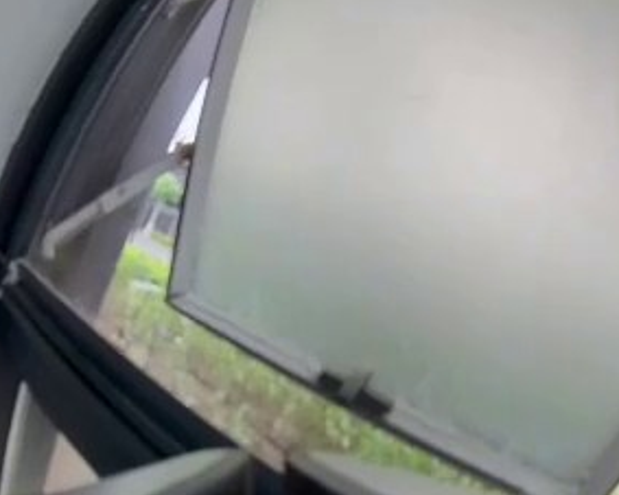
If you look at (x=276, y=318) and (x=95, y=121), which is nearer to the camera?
(x=95, y=121)

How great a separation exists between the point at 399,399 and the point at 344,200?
305mm

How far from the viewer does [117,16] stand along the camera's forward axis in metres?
0.377

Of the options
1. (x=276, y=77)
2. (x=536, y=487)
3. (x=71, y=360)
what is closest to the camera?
(x=71, y=360)

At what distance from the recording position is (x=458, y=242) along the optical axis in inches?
16.82

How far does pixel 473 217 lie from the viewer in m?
0.418

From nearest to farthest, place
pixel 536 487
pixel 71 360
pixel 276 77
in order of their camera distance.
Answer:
pixel 71 360 → pixel 536 487 → pixel 276 77

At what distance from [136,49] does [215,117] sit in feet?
0.613

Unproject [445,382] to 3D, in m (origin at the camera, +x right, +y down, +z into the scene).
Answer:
(0.196, 0.184, 0.434)

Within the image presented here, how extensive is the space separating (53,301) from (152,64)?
1.240 feet

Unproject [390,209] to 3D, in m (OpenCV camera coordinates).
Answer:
(0.112, -0.054, 0.463)

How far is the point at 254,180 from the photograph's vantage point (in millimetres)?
557

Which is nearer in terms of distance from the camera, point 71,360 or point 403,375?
point 71,360

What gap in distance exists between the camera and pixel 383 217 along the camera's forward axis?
1.533 feet

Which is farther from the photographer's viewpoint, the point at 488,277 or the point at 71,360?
the point at 488,277

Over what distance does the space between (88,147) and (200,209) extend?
24.2 cm

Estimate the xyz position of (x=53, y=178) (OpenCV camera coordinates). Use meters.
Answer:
(-0.318, -0.098, 0.344)

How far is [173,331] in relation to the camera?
1.902m

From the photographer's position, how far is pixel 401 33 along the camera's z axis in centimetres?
44.0

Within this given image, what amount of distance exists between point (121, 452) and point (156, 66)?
52.6 centimetres

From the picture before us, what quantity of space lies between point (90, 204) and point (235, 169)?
0.251 m

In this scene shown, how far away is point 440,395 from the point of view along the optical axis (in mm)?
435

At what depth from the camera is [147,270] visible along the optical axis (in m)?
2.018
